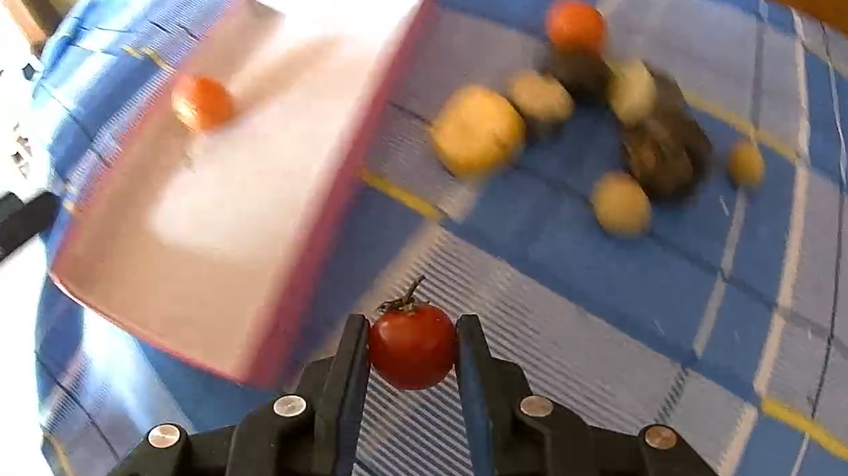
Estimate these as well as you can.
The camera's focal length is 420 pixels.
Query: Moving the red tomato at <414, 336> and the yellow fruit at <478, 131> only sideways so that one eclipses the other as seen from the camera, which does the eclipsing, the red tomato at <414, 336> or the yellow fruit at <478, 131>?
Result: The red tomato.
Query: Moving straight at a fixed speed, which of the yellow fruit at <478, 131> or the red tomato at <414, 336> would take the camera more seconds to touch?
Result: The yellow fruit.
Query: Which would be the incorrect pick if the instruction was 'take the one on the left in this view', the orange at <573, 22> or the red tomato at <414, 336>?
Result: The orange.
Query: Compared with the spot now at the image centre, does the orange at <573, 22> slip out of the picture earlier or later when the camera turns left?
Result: Earlier.
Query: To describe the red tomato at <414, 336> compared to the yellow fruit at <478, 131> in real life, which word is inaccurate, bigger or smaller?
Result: Bigger.
